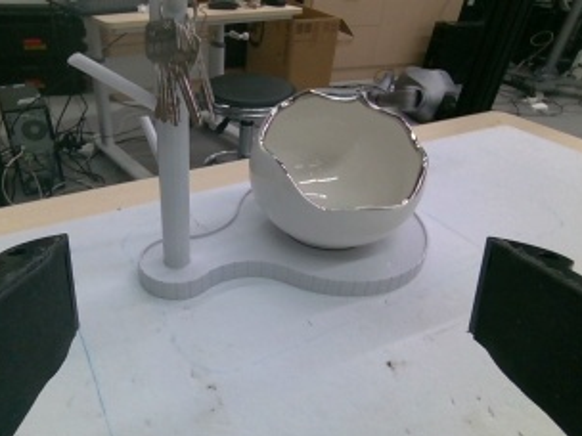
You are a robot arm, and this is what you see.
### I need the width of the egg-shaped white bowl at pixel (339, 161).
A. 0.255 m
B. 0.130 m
B. 0.130 m

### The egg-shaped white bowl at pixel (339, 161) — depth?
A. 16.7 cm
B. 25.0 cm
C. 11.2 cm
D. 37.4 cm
D. 37.4 cm

